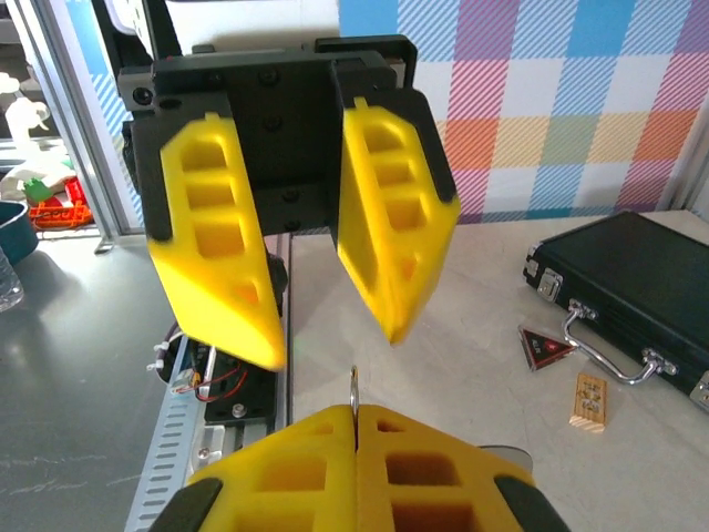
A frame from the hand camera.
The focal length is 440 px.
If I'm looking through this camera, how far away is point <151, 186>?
10.4cm
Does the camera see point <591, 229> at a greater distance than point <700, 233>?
No
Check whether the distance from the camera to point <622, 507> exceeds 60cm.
No
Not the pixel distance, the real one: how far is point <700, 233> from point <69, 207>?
109.9cm
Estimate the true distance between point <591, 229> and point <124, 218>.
72.9cm
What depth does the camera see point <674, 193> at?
81.4cm
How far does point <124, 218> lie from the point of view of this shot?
73.3cm
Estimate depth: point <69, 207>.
78.6cm
